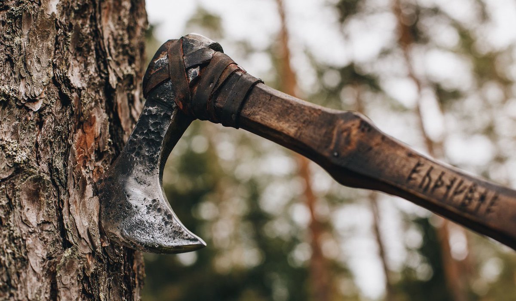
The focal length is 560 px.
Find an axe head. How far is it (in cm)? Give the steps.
Location: (147, 159)
Edges: (133, 247), (183, 38)
Apparent size = √((183 - 133)² + (247 - 38)²) = 215 px
True size ≈ 15.6 cm
Depth = focal length · true size / apparent size = 560 · 15.6 / 215 = 40.6 cm
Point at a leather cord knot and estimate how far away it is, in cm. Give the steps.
Location: (203, 85)
Edges: (152, 60), (243, 100)
Apparent size = √((243 - 152)² + (100 - 60)²) = 99 px
True size ≈ 7.1 cm
Depth = focal length · true size / apparent size = 560 · 7.1 / 99 = 40.2 cm
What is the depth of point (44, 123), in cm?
38.6
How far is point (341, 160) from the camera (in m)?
0.370
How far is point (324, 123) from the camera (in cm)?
38.0
